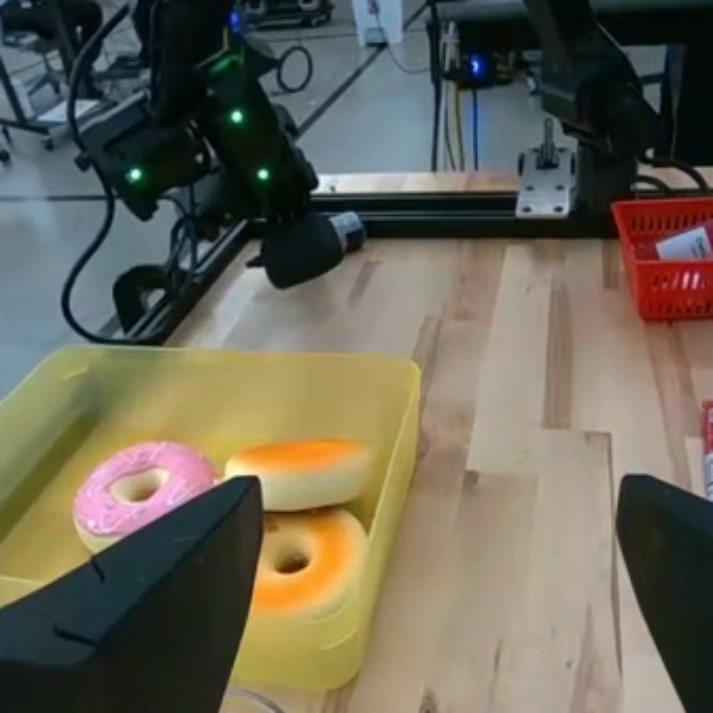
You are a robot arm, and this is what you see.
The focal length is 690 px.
the pink donut located at <138, 495> horizontal side vs hand	Left.
end effector to the pink donut located at <138, 495> axial	10.3 inches.
